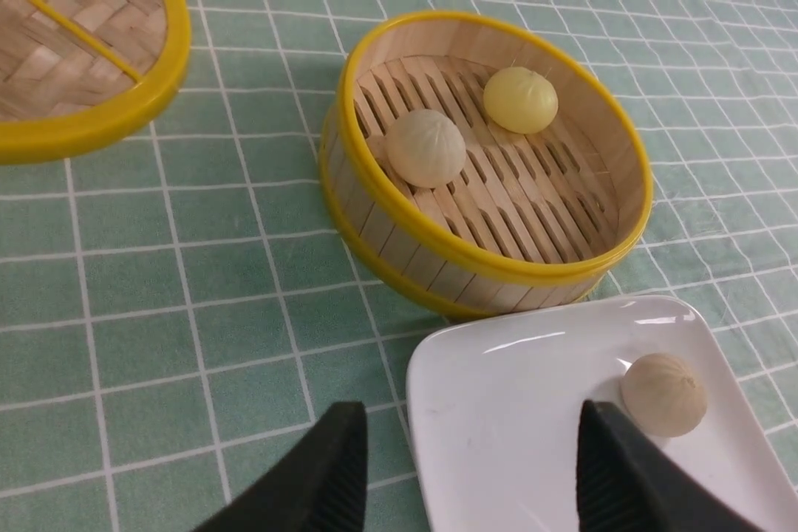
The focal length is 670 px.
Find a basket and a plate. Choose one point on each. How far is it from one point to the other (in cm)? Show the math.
Basket: at (535, 194), depth ~ 47.3 cm
Plate: at (505, 372), depth ~ 41.0 cm
Gap in the image plane ~ 12.0 cm
Depth gap = 47.3 - 41.0 = 6.3 cm
Total distance = sqrt(gap in the image plane**2 + depth gap**2) = sqrt(12.0**2 + 6.3**2) = 13.6 cm
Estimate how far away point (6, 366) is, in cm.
31.6
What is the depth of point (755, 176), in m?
0.646
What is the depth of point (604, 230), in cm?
47.4
